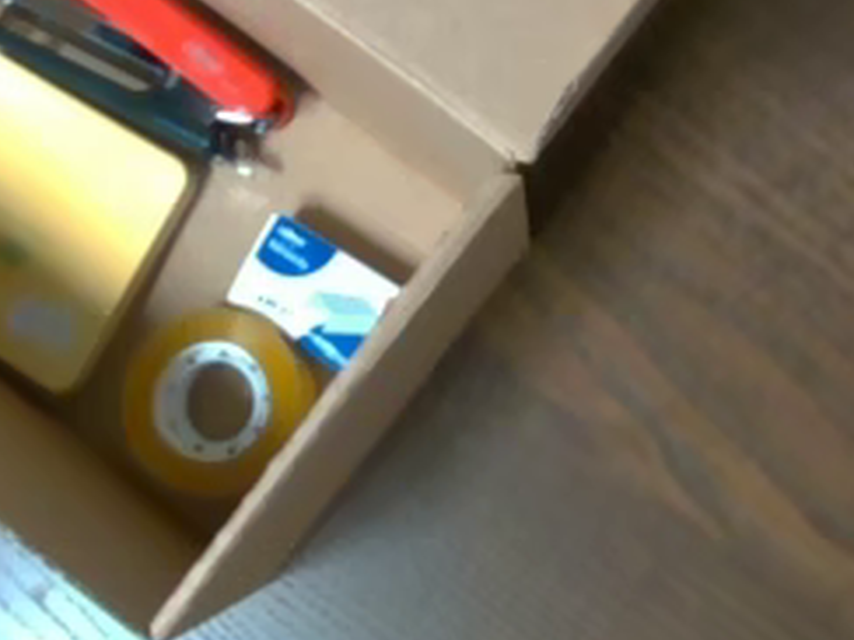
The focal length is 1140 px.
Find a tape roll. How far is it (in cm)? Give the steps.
Pixel: (222, 340)
Endpoints: (152, 473), (271, 322)
Size in the image = sqrt((271 - 152)^2 + (473 - 322)^2) = 192 px
Real size: about 5.8 cm
Depth = focal length * real size / size in the image = 1140 * 5.8 / 192 = 34.4 cm
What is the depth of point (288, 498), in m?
0.273
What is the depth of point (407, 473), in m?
0.348
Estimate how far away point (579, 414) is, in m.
0.340
